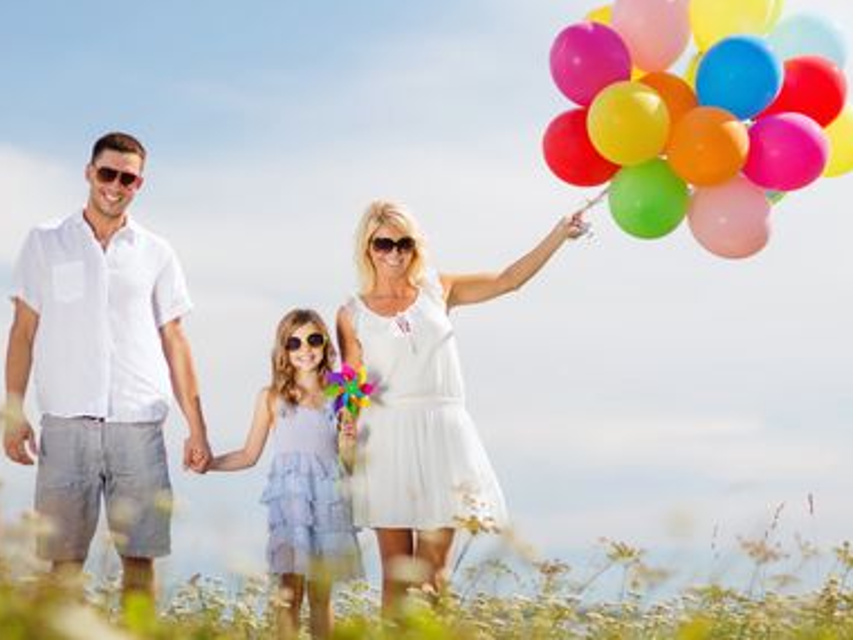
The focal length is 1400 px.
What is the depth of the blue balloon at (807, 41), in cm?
691.8
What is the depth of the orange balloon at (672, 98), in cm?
656.6
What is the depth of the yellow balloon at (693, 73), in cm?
681.2
